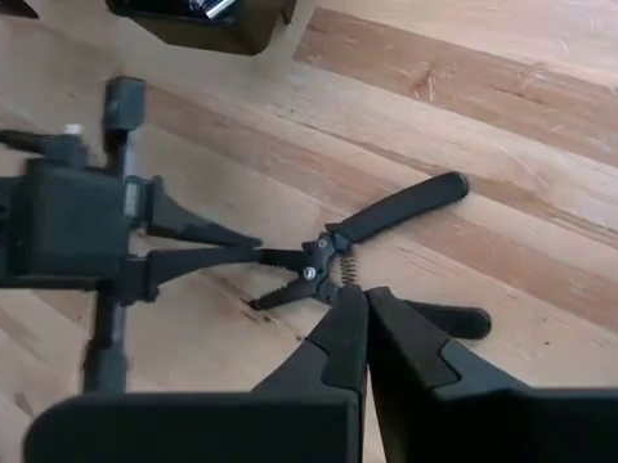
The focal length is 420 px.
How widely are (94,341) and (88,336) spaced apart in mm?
141

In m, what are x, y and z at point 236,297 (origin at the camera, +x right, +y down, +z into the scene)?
(-0.052, 0.048, 0.305)

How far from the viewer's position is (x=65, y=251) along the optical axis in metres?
0.180

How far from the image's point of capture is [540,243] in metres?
0.241

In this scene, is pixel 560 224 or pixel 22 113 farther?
pixel 22 113

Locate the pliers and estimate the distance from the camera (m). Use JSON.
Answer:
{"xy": [389, 211], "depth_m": 0.267}

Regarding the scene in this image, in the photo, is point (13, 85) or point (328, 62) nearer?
point (328, 62)

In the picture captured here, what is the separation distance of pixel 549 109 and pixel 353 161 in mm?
125

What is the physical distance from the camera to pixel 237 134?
32.1 cm

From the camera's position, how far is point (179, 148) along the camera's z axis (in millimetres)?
338

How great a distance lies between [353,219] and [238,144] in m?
0.110

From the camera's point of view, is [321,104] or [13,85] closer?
[321,104]

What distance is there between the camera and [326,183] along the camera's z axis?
0.291 metres

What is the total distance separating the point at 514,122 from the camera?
0.831 ft

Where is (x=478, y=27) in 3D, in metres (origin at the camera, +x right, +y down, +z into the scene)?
(0.111, -0.134, 0.268)

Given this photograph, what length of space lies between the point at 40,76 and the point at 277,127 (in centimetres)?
25.7

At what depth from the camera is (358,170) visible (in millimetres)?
285

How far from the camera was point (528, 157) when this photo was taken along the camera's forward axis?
0.248 meters
